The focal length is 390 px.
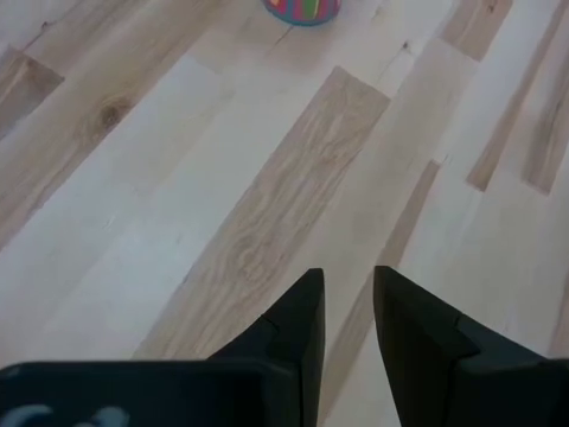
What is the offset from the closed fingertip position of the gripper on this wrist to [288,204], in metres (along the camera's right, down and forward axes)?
(-0.015, -0.026, 0.127)

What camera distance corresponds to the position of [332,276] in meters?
0.225

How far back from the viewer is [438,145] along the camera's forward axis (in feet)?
0.850

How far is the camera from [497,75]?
284 millimetres

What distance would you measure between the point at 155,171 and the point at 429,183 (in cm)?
17.3

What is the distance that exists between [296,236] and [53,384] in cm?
19.6

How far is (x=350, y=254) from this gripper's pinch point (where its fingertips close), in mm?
123

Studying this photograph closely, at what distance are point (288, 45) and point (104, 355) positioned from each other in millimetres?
223

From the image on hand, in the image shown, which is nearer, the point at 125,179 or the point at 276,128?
the point at 125,179

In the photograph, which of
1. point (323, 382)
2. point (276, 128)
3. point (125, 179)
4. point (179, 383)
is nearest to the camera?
point (179, 383)

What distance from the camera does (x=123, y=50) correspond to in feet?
0.838

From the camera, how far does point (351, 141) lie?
25.3 centimetres

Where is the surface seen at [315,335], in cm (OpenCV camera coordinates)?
(0.6, 2.2, 7.0)

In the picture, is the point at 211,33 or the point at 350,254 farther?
the point at 211,33

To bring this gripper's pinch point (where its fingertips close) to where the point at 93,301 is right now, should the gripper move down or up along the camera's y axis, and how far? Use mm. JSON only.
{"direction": "down", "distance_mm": 26}

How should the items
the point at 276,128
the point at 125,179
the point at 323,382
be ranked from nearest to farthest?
the point at 323,382 → the point at 125,179 → the point at 276,128

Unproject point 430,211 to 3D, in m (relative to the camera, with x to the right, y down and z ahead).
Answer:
(0.096, -0.001, 0.244)

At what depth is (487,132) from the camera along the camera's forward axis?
0.876 ft

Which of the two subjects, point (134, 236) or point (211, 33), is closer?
point (134, 236)

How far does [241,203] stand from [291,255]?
4.3cm

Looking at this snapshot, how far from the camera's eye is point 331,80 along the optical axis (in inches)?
10.45

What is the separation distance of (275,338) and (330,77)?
0.769 feet

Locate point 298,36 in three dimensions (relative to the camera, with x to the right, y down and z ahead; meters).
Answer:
(0.010, -0.126, 0.274)

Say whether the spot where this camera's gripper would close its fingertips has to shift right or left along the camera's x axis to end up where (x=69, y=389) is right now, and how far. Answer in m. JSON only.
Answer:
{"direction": "left", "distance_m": 0.038}

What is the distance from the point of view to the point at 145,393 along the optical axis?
3.6cm

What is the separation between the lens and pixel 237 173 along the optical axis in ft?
0.780

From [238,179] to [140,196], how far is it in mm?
57
